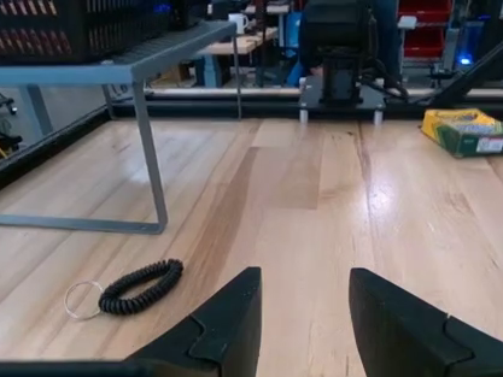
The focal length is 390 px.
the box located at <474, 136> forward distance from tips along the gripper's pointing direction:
13.7 in.
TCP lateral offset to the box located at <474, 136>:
8.5 in to the right.
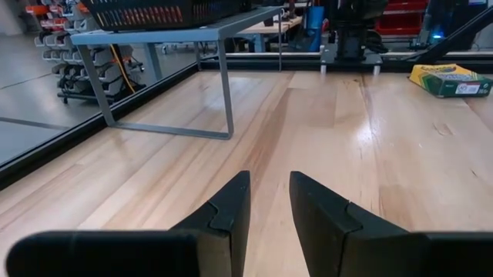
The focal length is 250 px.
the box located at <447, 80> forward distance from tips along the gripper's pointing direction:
11.6 in.
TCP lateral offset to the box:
11.7 in to the right.
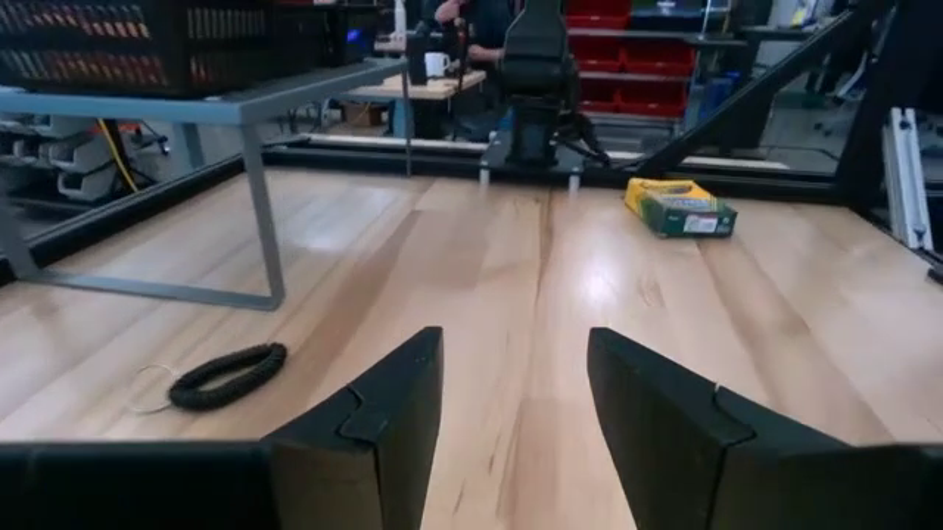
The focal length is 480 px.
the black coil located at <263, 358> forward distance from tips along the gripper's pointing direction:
5.7 in.
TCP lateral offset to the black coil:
5.3 in to the left.
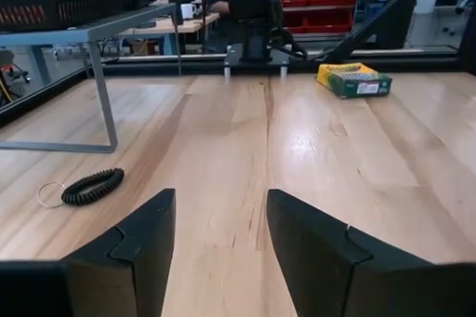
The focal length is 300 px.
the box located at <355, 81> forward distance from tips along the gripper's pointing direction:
13.8 in.
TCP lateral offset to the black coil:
3.8 in to the left.
